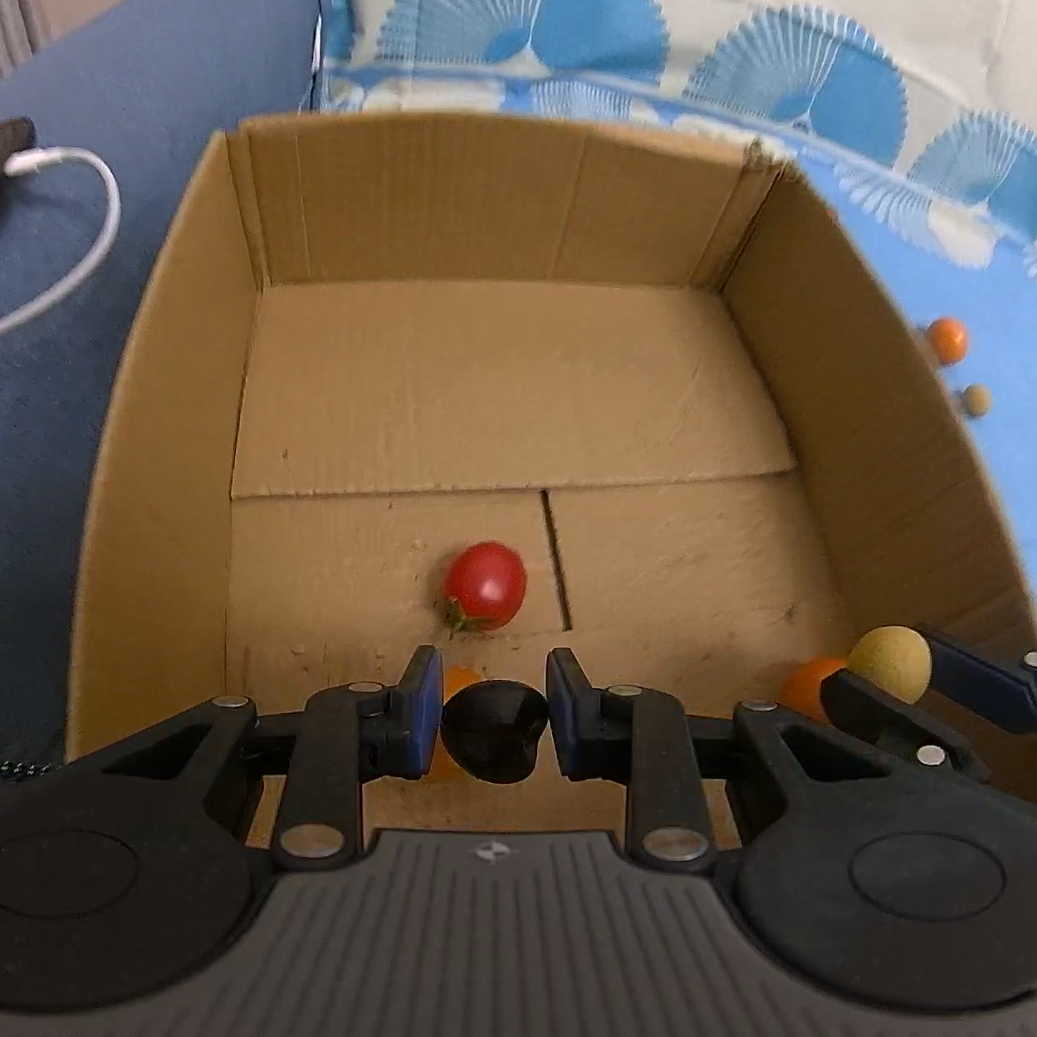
(1) Say the depth of the red tomato located at <488, 578>. Write numbers in words.
Solution: Two hundred twenty-three millimetres.
(2) Which is closest to the camera between the cardboard box and the pale yellow fruit located at <889, 656>?
Solution: The pale yellow fruit.
(3) How far apart are the red tomato located at <488, 578> and the cardboard box located at <622, 356> in real space, point to point? Write numbers in words.
Solution: One hundred fifty-one millimetres.
